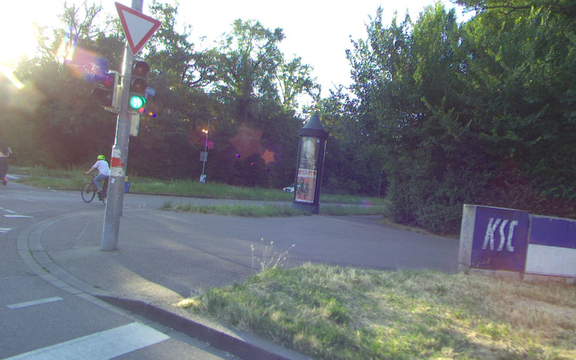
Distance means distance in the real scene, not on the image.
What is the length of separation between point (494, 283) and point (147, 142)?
36.3 metres

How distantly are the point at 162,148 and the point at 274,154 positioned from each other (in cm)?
2323

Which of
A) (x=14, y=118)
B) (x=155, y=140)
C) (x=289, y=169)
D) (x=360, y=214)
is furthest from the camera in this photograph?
(x=289, y=169)

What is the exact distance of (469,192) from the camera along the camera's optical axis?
14148 mm

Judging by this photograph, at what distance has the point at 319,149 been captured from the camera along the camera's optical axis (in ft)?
67.7

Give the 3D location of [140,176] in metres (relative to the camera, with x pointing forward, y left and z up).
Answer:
(39.69, 15.14, 0.31)

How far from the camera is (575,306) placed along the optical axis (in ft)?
17.5

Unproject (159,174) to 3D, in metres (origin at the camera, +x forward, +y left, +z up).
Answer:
(42.05, 13.94, 0.60)

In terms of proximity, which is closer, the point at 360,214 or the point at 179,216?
the point at 179,216

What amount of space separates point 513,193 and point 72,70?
3373 centimetres

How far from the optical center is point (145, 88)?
648 centimetres

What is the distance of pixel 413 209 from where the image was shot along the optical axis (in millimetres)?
16644

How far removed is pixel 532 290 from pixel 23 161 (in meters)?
37.6

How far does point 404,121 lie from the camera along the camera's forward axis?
18.3 meters

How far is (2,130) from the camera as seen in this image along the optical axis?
36568mm

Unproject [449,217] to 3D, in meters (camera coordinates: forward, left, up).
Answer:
(14.42, -6.21, -1.37)

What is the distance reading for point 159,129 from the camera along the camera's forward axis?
3882 centimetres

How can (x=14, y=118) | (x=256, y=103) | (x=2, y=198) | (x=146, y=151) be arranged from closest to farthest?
1. (x=2, y=198)
2. (x=14, y=118)
3. (x=146, y=151)
4. (x=256, y=103)

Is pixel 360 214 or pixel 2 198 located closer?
pixel 2 198

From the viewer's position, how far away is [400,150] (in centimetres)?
1644

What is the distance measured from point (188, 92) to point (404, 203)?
34.8 metres

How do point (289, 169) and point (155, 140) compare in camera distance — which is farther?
point (289, 169)

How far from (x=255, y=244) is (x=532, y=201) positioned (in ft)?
33.6
